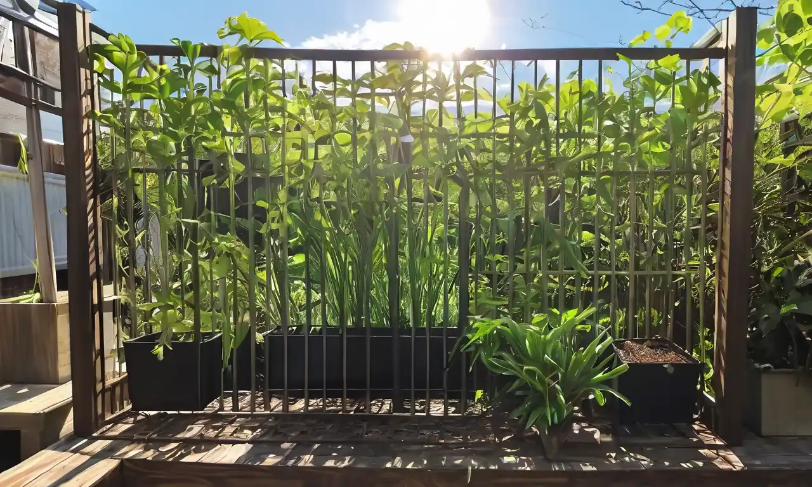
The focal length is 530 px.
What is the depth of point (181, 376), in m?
1.632
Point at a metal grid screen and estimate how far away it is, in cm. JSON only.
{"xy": [400, 211], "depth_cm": 167.5}
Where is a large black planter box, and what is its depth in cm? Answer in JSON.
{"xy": [360, 363], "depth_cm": 173.7}
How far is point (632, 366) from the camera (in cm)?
157.6
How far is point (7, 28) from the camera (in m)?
2.002
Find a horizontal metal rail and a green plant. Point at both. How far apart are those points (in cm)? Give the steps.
Horizontal metal rail: at (466, 56), depth ≈ 162.3 cm
Green plant: at (547, 364), depth ≈ 155.8 cm
Difference across the image ≈ 96.2 cm
Depth difference = 162.3 - 155.8 = 6.5 cm
Total distance = √(difference across the image² + depth difference²) = √(96.2² + 6.5²) = 96.4 cm
